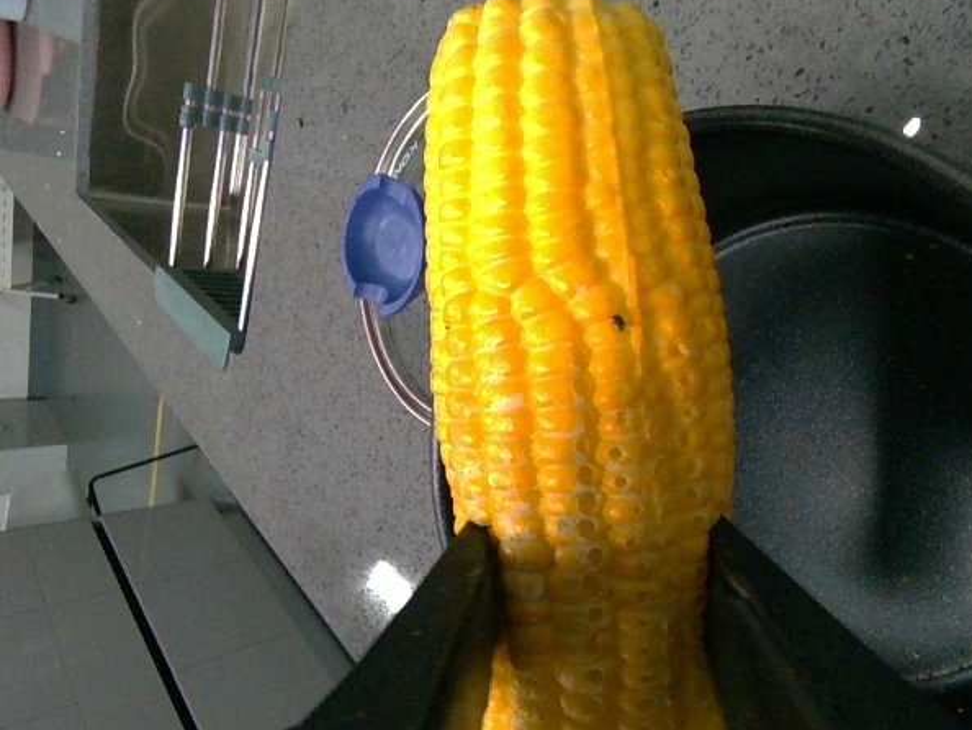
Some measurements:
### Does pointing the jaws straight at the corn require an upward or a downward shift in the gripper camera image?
up

